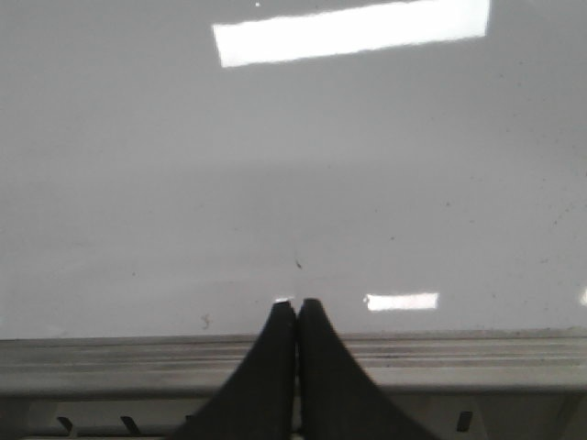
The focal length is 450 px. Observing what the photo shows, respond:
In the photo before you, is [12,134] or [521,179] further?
[12,134]

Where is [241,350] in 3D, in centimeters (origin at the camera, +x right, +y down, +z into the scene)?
(-2.0, 5.1, 16.4)

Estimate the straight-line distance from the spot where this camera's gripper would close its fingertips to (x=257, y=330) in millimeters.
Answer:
54

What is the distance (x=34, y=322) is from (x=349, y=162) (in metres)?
0.14

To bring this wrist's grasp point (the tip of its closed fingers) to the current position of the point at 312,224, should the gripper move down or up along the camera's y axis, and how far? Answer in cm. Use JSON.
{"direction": "up", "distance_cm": 2.7}

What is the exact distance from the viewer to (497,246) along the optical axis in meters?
0.16

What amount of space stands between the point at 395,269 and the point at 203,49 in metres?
0.12

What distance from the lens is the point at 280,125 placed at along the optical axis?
0.17 m

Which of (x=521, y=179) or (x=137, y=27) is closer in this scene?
(x=521, y=179)

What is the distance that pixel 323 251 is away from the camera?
16.8 cm

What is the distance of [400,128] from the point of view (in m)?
0.17

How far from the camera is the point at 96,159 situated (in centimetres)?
18.0

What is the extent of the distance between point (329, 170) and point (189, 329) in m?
0.08

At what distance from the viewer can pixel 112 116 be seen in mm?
182

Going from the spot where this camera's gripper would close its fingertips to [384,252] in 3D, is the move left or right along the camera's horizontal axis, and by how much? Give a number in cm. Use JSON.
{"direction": "right", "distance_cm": 3.2}

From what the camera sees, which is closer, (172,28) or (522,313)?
(522,313)

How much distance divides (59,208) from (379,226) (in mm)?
126

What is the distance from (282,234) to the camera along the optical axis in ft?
0.56

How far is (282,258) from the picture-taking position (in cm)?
17.0

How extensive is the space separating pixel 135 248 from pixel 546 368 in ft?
0.50

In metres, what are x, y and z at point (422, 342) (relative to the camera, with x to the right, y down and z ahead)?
(0.044, 0.047, 0.159)

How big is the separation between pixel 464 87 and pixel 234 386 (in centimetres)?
14.1

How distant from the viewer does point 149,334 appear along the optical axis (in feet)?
0.56

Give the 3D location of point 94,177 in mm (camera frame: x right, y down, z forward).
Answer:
(-80, -13, 180)

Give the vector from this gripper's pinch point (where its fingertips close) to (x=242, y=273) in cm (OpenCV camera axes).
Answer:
(-2.1, -0.8, 5.3)
